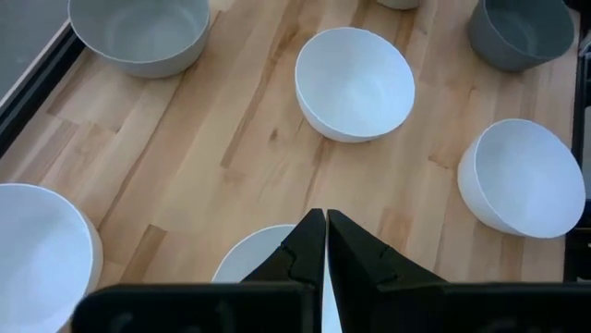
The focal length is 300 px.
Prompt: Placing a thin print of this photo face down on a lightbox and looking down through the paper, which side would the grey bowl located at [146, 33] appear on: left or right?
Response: right

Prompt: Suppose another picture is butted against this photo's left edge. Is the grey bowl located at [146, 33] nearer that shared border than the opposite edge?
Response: yes

